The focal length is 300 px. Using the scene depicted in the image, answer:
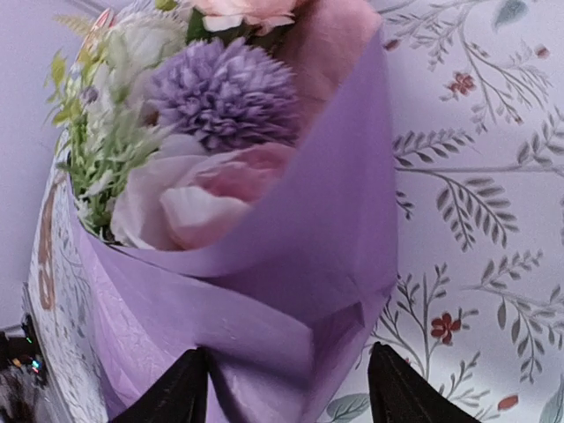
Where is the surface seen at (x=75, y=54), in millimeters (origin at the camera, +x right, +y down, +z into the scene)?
(-503, -376, 536)

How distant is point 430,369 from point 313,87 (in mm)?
156

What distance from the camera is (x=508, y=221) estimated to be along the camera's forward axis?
10.1 cm

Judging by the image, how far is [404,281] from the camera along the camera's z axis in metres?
0.123

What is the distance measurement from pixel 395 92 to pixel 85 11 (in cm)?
76.8

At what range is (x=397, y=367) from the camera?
7.5 cm

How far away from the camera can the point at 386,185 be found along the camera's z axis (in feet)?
0.410

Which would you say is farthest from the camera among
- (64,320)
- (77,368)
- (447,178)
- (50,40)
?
(50,40)

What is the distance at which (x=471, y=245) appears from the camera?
0.359 ft

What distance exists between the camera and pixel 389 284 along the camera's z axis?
12.3 centimetres

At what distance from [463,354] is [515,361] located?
0.024 m

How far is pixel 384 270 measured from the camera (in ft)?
0.393

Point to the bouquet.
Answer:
(291, 248)

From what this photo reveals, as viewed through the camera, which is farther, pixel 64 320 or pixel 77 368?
pixel 64 320

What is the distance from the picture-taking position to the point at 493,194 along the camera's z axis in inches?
4.21

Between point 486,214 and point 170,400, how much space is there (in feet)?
0.433

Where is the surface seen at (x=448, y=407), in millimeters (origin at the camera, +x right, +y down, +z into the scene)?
(40, 47, 53)

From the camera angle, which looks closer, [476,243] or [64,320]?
[476,243]
